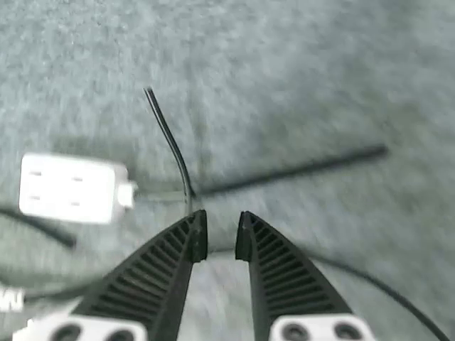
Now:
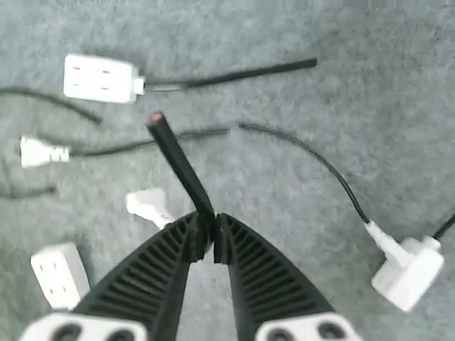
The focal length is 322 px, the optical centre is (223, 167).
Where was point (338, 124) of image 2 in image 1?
[430, 244]
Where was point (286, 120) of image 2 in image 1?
[347, 240]
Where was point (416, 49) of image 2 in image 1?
out of view
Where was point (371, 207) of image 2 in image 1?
out of view
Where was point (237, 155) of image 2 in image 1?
hidden
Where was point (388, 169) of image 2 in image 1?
out of view
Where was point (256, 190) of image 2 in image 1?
out of view
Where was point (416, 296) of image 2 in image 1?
out of view
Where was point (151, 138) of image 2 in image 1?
hidden
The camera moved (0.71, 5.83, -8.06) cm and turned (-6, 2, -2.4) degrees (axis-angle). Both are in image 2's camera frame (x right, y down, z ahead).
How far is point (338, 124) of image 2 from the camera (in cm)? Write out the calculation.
Match in image 1: (430, 244)
Lens distortion: small
Without the rotation = (430, 244) rotated by (6, -2, 2.4) degrees = (408, 216)
Parallax in y = 216 - 124 = 92 px
Pixels from centre = 216 - 167 = 49 px
Depth = (focal length * move down - pixels from centre * move ahead) / parallax = (322 * 5.83 - 49 * (-8.06)) / 92 = (1877.26 - (-394.94)) / 92 = 2272.2 / 92 = 24.7 cm
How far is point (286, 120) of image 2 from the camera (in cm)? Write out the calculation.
Match in image 1: (347, 240)
Lens distortion: small
Without the rotation = (347, 240) rotated by (6, -2, 2.4) degrees = (330, 209)
Parallax in y = 209 - 120 = 89 px
Pixels from centre = 209 - 167 = 42 px
Depth = (focal length * move down - pixels from centre * move ahead) / parallax = (322 * 5.83 - 42 * (-8.06)) / 89 = (1877.26 - (-338.52)) / 89 = 2215.78 / 89 = 24.9 cm
